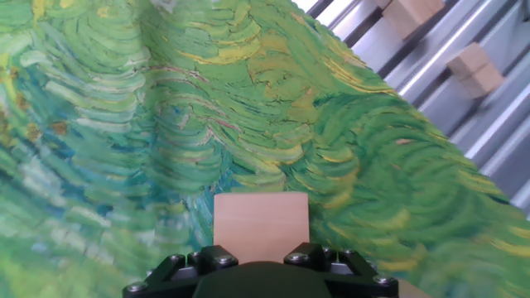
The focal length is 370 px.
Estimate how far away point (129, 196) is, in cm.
29.9
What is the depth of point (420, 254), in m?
0.311
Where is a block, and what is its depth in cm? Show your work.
Location: (472, 59)
Edge pixels: (461, 51), (476, 72)
Apparent size = sqrt((476 - 461)**2 + (72 - 51)**2) = 26 px
Physical size ~ 2.0 cm
Distance = focal length * physical size / apparent size = 370 * 2.0 / 26 = 28.5 cm
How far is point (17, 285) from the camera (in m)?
0.288
